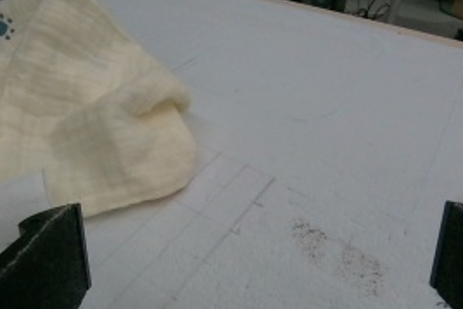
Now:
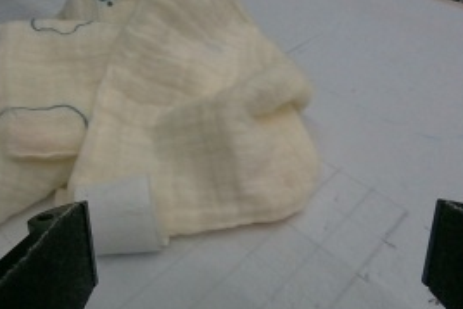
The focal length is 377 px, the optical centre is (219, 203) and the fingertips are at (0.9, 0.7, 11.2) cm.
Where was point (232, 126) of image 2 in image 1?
[111, 124]
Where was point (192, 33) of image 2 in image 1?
[77, 54]
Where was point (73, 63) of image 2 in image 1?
out of view
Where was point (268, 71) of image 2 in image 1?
[142, 77]
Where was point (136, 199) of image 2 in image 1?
[33, 190]
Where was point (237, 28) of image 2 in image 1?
[120, 47]
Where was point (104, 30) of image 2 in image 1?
out of view
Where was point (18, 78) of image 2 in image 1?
out of view
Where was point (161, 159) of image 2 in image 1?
[60, 159]
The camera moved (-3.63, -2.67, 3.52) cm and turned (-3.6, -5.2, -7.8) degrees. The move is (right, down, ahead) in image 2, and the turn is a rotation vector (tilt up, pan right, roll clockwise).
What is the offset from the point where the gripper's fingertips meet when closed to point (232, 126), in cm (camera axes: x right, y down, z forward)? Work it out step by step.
Same point in image 1: (111, 124)
Lens distortion: small
Without the rotation = (111, 124) rotated by (3.6, 5.2, 7.8) degrees = (159, 89)
Parallax in x = 159 - 232 = -73 px
Pixels from centre = 159 - 219 = -60 px
Depth = (focal length · move right - pixels from centre · move ahead) / parallax = (377 · (-3.63) - (-60) · 3.52) / (-73) = (-1368.51 - (-211.2)) / (-73) = -1157.31 / (-73) = 15.9 cm
Right of the camera = (x - centre x) · depth / focal length = (232 - 219) · 15.9 / 377 = 0.5 cm
Down from the camera = (y - centre y) · depth / focal length = (126 - 203) · 15.9 / 377 = -3.2 cm
From the fingertips = (right, down, depth) - fingertips = (0.5, -3.2, 15.9) - (0.9, 0.7, 11.2) = (-0.4, -3.9, 4.7) cm
Between the fingers? no
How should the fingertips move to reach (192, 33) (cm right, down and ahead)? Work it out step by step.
Same point in image 1: (77, 54)
Lens distortion: small
Without the rotation = (77, 54) rotated by (3.6, 5.2, 7.8) degrees = (134, 15)
Parallax in x = 134 - 192 = -58 px
Pixels from centre = 134 - 219 = -85 px
Depth = (focal length · move right - pixels from centre · move ahead) / parallax = (377 · (-3.63) - (-85) · 3.52) / (-58) = (-1368.51 - (-299.2)) / (-58) = -1069.31 / (-58) = 18.4 cm
Right of the camera = (x - centre x) · depth / focal length = (192 - 219) · 18.4 / 377 = -1.3 cm
Down from the camera = (y - centre y) · depth / focal length = (33 - 203) · 18.4 / 377 = -8.3 cm
From the fingertips = (right, down, depth) - fingertips = (-1.3, -8.3, 18.4) - (0.9, 0.7, 11.2) = (-2.2, -9.0, 7.2) cm
Between the fingers? no
